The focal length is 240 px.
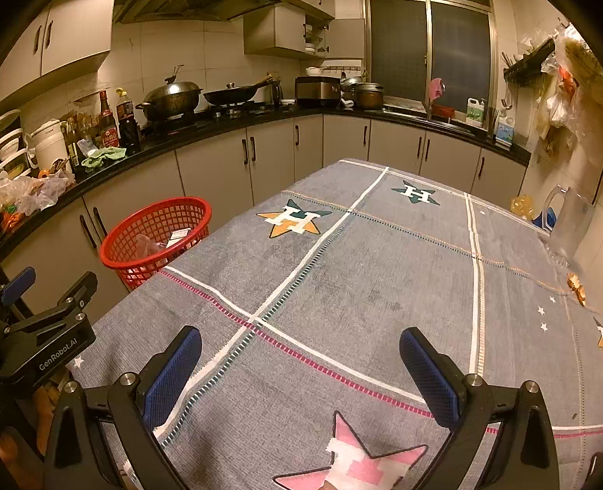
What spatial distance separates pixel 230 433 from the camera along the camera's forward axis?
12.2 centimetres

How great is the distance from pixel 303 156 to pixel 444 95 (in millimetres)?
1326

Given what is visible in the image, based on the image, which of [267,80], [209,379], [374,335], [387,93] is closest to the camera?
[209,379]

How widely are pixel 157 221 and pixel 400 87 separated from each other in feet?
6.83

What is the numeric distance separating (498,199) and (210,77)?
2.00m

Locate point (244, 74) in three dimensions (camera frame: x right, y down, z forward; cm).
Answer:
(-42.0, -127.2, 140.6)

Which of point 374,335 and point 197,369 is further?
point 374,335

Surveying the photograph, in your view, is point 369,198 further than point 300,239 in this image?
Yes

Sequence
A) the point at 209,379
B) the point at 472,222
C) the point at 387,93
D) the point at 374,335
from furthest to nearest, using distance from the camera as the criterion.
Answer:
the point at 387,93 > the point at 472,222 > the point at 374,335 > the point at 209,379

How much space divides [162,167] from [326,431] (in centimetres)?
91.1

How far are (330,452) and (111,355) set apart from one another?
212 millimetres

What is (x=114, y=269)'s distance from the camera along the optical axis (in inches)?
9.88

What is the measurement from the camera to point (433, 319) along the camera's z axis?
0.20 m

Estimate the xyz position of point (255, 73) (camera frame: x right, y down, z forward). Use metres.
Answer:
(-0.356, -1.341, 1.481)

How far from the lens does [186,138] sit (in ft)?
2.56

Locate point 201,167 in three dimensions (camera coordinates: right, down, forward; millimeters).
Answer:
(-414, -326, 896)

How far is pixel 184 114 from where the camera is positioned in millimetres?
943

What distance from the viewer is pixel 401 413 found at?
0.13 meters

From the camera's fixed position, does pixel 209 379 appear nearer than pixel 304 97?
Yes

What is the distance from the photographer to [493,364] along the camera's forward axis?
0.15m

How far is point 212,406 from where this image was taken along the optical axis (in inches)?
5.41

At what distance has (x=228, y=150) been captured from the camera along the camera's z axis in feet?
3.24

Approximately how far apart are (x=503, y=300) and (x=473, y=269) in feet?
0.20
